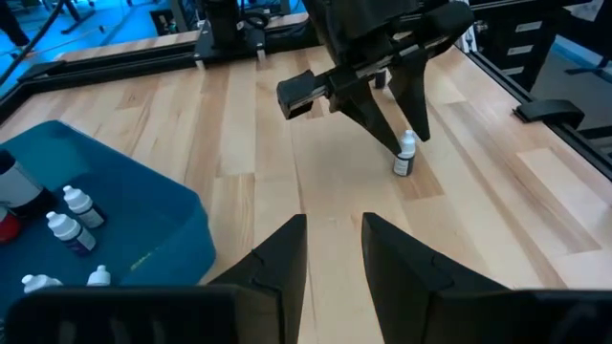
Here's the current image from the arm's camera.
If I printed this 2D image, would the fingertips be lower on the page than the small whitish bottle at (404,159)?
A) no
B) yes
B)

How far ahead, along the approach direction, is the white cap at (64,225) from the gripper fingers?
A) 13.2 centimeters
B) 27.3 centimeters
A)

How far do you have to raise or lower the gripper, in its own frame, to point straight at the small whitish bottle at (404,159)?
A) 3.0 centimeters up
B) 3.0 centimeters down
B)

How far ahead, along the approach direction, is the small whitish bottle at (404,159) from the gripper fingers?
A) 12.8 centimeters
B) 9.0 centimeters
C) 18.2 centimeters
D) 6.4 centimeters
C)

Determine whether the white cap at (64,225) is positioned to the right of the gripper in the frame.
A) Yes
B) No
B)

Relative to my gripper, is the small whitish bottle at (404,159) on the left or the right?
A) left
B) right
B)

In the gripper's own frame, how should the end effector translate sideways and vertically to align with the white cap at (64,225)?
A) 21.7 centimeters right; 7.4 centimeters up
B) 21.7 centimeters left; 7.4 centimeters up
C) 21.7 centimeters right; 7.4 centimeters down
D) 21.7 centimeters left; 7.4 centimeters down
D)

